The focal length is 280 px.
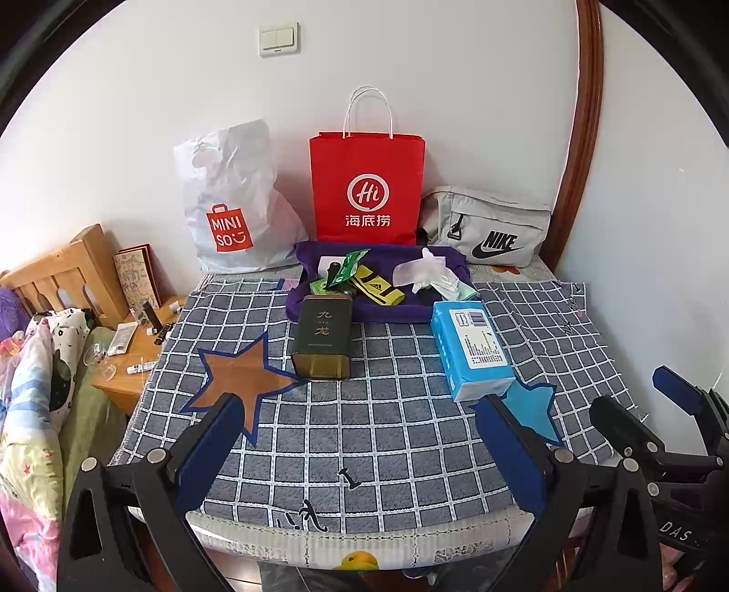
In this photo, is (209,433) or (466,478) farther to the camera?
(466,478)

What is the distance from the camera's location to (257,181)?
17.19 inches

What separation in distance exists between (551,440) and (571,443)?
0.043m

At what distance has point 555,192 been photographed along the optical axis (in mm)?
643

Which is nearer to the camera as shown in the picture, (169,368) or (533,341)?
(169,368)

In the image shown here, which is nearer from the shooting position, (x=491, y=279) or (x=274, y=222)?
(x=274, y=222)

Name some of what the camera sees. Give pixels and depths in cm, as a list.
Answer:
- checked table (401,437): 33.9 cm
- white glove (422,269): 53.7 cm
- dark tin (324,337): 38.1 cm
- purple tray (387,312): 47.2 cm
- blue tissue pack (472,349): 37.7 cm
- yellow sock (381,289): 51.1 cm

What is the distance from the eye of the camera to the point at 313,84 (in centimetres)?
45.3

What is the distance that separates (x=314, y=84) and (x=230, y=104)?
0.199 metres

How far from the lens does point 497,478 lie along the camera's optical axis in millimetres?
289

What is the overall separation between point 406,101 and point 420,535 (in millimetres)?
784

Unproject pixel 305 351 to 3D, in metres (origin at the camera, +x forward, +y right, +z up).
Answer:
(0.365, -0.072, -0.046)

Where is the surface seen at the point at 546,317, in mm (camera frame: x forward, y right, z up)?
(515, 407, -1)

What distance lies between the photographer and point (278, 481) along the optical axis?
0.953ft

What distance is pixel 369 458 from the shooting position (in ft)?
1.047

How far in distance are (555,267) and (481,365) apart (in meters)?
0.669

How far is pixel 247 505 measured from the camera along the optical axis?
260 millimetres

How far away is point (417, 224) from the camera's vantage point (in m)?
0.598
